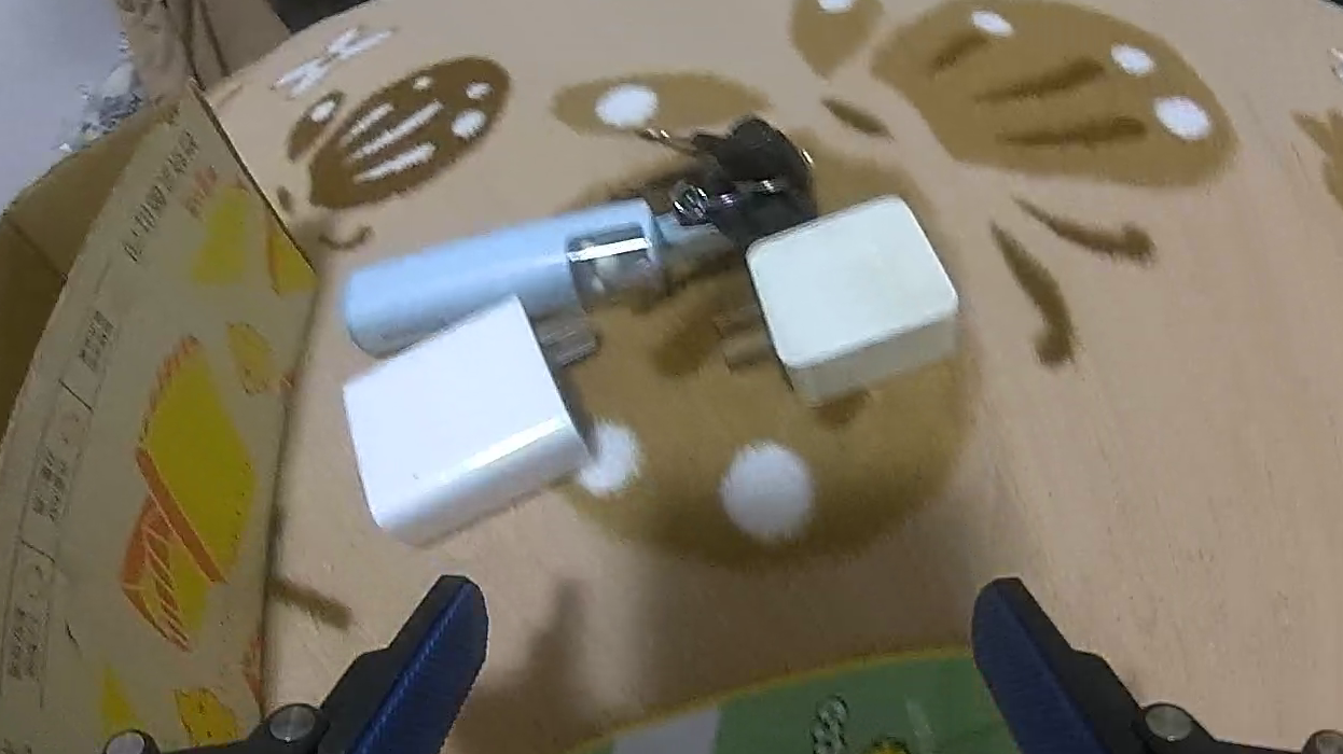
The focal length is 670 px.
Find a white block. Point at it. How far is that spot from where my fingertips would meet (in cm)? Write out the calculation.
Where the fingertips would meet: pixel (733, 585), depth: about 12.9 cm
White block: pixel (854, 291), depth: about 17.7 cm
Forward = object depth - fingertip depth = 17.7 - 12.9 = 4.8 cm
Right of the fingertips: about 3.3 cm
Down from the fingertips: about -6.7 cm
Straight-line distance = sqrt(forward^2 + right^2 + down^2) = sqrt(4.8^2 + 3.3^2 + (-6.7)^2) = 8.9 cm
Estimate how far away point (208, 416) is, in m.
0.164
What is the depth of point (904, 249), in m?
0.179
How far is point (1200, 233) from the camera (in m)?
0.192
